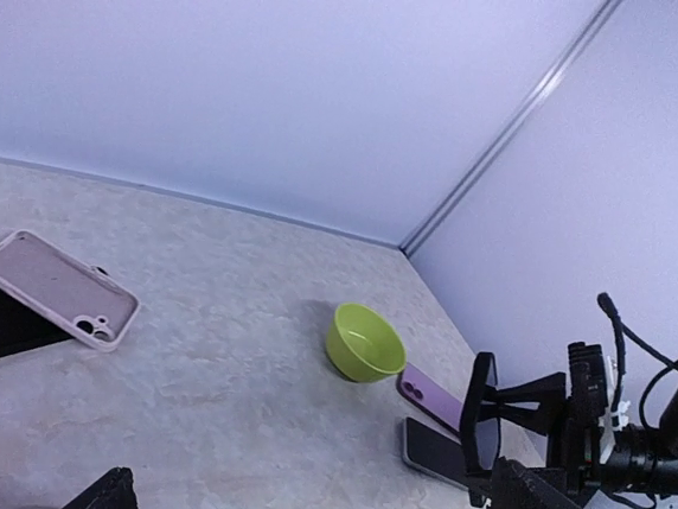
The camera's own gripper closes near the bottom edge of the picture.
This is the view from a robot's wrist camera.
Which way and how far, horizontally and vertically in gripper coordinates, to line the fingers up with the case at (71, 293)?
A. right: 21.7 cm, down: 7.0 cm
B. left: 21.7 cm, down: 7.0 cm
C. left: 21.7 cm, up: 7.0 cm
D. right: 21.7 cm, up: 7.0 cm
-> B
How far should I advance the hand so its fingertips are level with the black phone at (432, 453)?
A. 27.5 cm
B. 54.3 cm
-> A
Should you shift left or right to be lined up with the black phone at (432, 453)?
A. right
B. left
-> A
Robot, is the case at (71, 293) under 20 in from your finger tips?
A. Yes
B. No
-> A
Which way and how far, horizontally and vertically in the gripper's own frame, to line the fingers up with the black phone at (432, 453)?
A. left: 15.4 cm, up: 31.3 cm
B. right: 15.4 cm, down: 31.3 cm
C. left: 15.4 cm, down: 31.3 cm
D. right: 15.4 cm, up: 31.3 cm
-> B
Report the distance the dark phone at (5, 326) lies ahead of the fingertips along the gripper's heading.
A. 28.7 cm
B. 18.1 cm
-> B
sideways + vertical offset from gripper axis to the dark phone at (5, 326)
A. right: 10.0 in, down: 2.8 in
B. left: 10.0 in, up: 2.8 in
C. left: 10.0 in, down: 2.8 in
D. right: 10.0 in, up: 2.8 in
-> C
